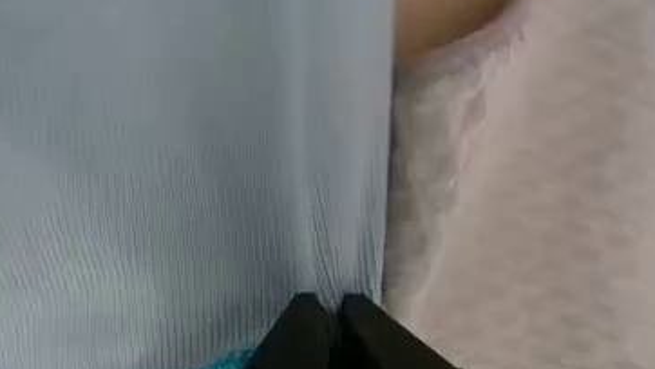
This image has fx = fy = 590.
Operator: Does the camera see the spot at [612, 274] at a greater distance than the spot at [91, 143]? Answer yes or no.
Robot: Yes.
Operator: Determine whether the spot at [84, 194] is positioned at a distance of less than 30 cm from the camera. Answer yes or no.
Robot: Yes.
Operator: Judging by depth only, is the spot at [371, 304] nearer to the viewer than the spot at [493, 326]? Answer yes or no.
Robot: Yes.
Operator: what depth is the spot at [207, 151] at
[centimetres] Leave out the unit.
Robot: 11.3
